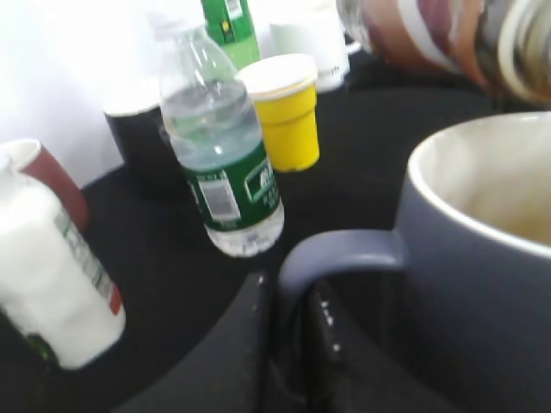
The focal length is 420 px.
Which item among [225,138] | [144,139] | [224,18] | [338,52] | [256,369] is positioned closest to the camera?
[256,369]

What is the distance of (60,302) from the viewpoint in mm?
233

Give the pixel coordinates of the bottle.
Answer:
[448, 39]

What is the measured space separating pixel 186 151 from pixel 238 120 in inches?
1.50

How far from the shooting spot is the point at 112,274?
0.320 m

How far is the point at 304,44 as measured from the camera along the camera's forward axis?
0.487 meters

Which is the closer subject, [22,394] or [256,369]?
[256,369]

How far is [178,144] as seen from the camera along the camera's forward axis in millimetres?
263

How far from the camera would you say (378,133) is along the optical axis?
0.399 meters

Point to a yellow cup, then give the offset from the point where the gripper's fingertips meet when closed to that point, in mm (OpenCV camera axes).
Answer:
(285,112), offset (5, -101, 228)

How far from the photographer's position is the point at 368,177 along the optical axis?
34.5cm

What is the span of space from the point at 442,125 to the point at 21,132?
389 mm

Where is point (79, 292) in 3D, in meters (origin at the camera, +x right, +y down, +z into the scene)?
(-0.110, 0.057, 0.240)

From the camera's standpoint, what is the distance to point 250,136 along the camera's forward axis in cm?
26.6

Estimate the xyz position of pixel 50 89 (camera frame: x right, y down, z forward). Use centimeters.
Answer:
(-21.5, -9.8, 40.8)

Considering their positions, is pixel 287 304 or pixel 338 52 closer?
pixel 287 304

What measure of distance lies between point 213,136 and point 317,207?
111 mm

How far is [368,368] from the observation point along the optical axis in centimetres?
7.3

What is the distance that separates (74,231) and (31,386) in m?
0.099
